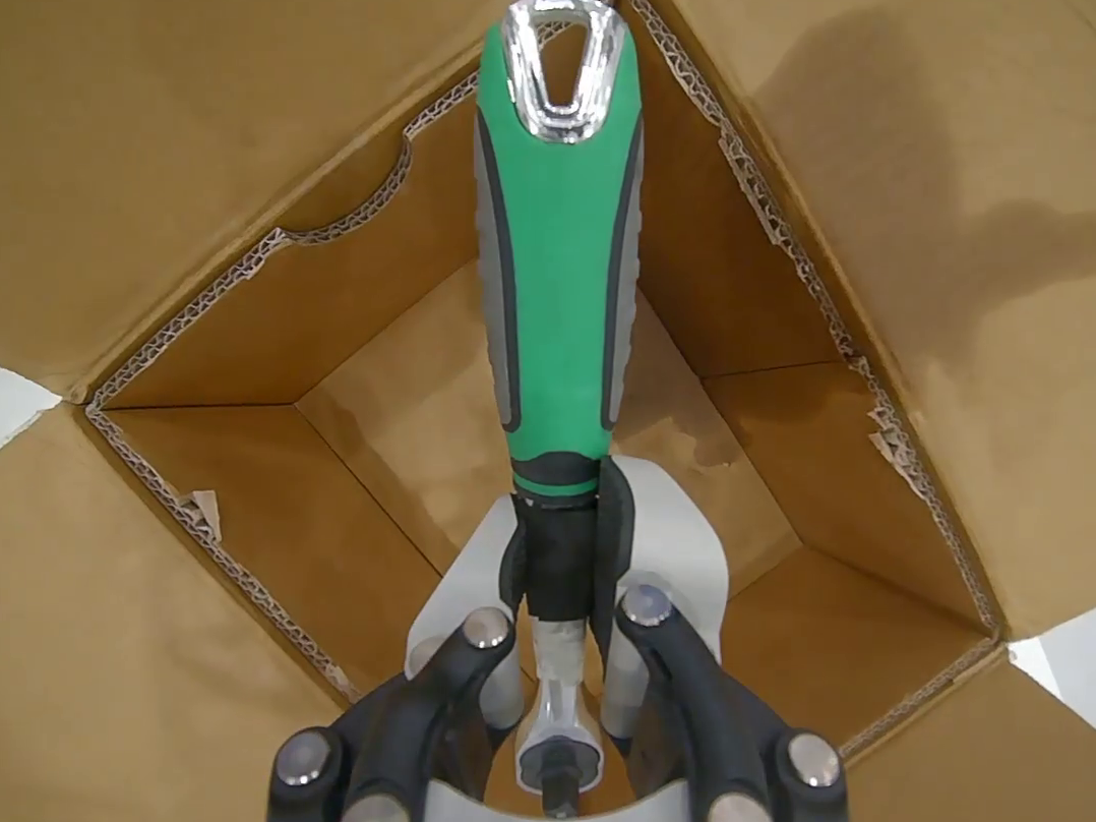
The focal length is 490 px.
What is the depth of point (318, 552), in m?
0.22
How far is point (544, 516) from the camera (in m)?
0.11
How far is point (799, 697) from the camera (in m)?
0.25
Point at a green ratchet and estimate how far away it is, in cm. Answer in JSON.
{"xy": [557, 170], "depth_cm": 7.5}
